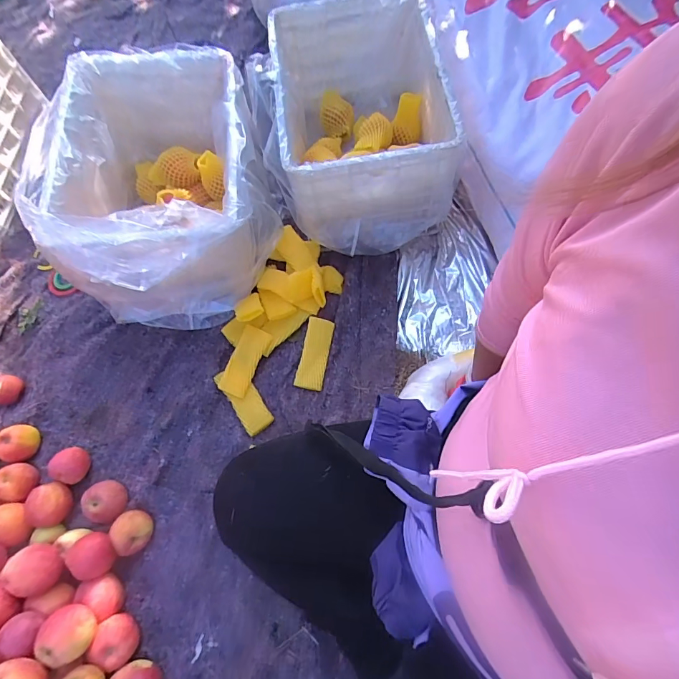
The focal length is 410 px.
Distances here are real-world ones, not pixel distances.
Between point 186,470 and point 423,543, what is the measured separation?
55.1cm

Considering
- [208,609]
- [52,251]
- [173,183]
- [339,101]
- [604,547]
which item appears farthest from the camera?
[339,101]

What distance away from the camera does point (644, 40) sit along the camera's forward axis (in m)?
0.923

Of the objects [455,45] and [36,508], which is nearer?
[36,508]

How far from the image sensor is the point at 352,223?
91.5 cm

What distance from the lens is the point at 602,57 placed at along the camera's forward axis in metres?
0.946

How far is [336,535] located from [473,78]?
1087mm

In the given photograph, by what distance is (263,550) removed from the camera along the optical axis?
2.105 feet

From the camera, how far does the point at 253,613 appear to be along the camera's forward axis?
0.765 metres

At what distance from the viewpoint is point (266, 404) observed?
880 mm

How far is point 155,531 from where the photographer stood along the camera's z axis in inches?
31.38

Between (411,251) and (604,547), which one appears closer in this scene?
(604,547)

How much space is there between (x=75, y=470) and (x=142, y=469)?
0.421 feet

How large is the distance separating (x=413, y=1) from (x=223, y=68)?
0.545 meters

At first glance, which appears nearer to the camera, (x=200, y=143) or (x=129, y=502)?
(x=129, y=502)

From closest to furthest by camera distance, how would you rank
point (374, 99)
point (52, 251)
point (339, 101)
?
point (52, 251) → point (339, 101) → point (374, 99)

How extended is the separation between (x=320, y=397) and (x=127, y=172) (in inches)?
27.81

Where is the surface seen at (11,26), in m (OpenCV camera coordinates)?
(-1.232, -1.175, 1.537)

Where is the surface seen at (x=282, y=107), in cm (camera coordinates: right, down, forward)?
(-11.5, -46.8, 82.2)

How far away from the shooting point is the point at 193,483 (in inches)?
32.44

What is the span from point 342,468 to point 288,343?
402 millimetres

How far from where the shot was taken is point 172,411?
0.872 meters

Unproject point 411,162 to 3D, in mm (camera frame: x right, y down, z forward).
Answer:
(137, -337, 777)
